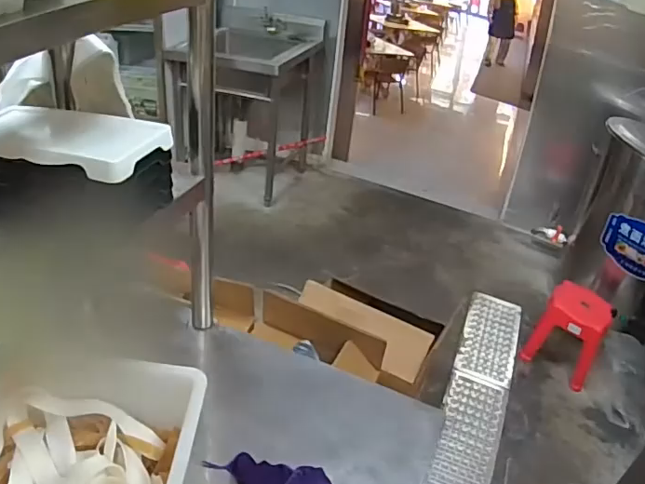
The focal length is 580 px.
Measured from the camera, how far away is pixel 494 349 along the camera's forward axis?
224.3 centimetres

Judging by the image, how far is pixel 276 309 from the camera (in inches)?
69.03

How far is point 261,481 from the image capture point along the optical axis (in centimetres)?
68.9

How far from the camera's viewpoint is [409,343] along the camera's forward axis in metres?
1.707

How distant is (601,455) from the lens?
6.348ft

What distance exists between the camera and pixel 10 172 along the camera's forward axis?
0.641 m

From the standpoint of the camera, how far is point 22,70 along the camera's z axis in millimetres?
746

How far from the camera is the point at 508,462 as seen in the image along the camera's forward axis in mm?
1788

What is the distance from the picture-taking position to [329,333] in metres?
1.662
